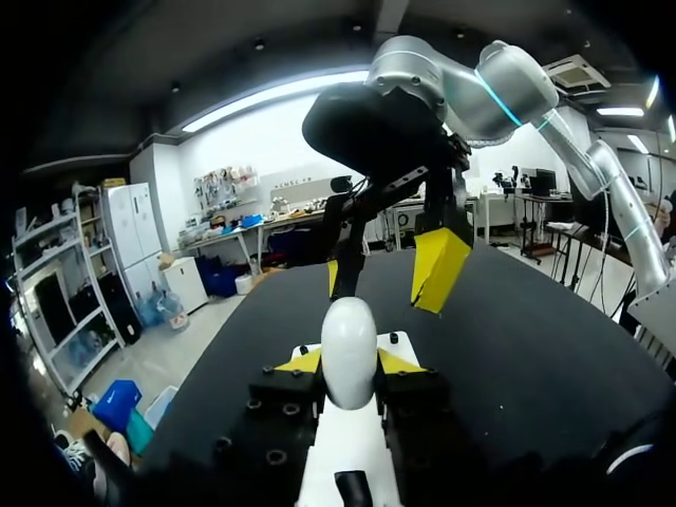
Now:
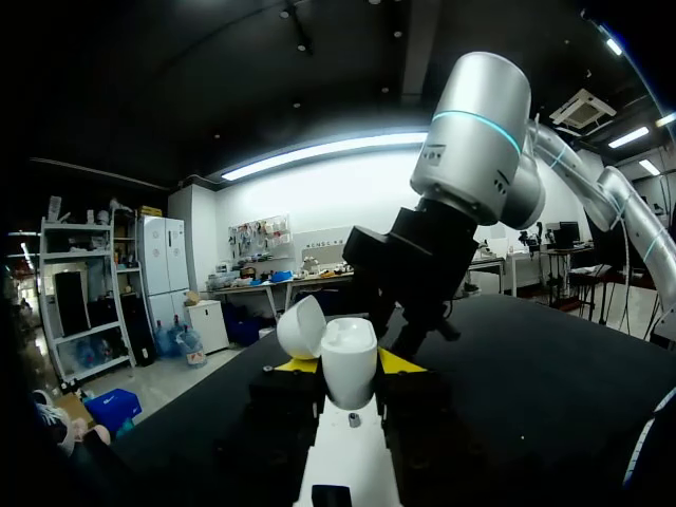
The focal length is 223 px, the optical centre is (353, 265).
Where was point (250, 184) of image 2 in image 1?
[214, 130]
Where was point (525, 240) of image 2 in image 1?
[500, 181]
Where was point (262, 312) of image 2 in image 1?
[235, 259]
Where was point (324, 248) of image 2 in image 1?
[293, 187]
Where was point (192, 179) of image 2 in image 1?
[152, 138]
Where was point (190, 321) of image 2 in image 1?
[167, 284]
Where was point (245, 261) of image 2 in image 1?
[214, 210]
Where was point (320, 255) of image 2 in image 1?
[289, 194]
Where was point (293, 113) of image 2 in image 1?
[256, 55]
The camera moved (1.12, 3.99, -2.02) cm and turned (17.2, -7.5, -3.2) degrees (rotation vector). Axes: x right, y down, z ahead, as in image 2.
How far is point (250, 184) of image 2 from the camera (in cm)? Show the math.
Match in image 1: (214, 130)
Lens distortion: too large to triangulate
Depth: about 336.1 cm
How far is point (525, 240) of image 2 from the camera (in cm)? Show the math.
Match in image 1: (500, 181)
Lens distortion: too large to triangulate
Depth: about 233.2 cm
